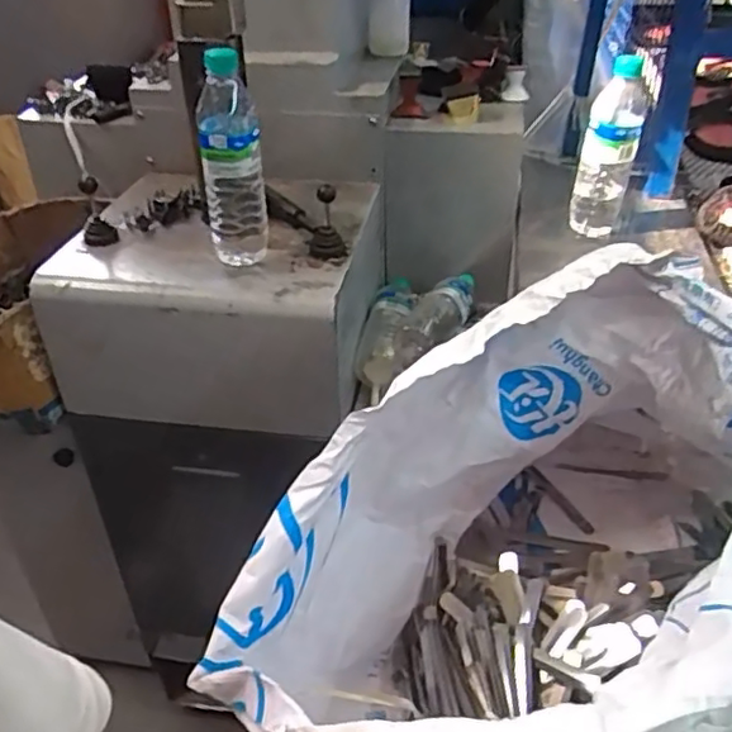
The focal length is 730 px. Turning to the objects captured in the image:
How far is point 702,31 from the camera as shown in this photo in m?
0.939

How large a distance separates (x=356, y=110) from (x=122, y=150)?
36.0cm

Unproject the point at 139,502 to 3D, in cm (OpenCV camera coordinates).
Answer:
(-31.3, 18.9, 100.5)

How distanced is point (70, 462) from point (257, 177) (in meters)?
0.475

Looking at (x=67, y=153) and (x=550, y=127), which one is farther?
(x=550, y=127)

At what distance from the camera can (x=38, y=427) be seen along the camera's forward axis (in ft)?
2.950

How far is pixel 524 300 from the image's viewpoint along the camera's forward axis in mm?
443

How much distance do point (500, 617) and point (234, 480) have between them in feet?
1.755

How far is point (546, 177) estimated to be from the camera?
113.9cm

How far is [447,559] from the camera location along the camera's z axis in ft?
1.693

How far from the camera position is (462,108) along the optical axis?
0.982m

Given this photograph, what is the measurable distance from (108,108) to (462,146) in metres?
0.522

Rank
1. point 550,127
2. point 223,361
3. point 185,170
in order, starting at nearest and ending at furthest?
point 223,361
point 185,170
point 550,127

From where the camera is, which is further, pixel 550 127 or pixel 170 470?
pixel 550 127

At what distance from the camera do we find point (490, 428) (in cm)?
47.5

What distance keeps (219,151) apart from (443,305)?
1.120 feet

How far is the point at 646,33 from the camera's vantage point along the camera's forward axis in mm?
1440

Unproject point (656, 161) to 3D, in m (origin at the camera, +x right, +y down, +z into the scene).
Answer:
(0.417, -0.293, 1.040)

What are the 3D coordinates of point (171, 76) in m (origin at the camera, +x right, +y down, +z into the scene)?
(-0.276, -0.410, 1.029)

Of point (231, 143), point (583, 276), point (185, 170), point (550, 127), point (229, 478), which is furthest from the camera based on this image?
point (550, 127)

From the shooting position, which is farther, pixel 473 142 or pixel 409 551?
pixel 473 142

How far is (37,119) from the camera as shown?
107.4 centimetres

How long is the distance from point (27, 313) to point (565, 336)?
0.648 meters
